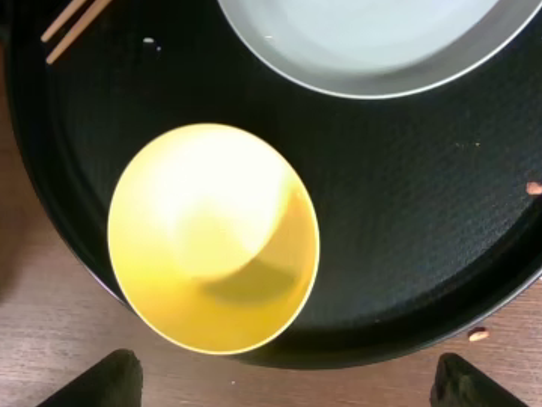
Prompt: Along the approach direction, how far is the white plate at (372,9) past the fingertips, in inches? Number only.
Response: 8.4

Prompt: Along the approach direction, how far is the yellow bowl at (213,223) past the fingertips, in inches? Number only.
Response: 7.2

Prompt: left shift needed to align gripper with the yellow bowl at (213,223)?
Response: yes

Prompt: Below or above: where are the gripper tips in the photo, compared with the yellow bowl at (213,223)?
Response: below

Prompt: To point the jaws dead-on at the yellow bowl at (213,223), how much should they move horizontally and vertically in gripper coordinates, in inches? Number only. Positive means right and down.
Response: (-1.7, 2.4)

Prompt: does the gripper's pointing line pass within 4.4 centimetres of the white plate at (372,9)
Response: no

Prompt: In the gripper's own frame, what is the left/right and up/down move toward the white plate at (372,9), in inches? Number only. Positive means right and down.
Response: (1.9, -2.1)

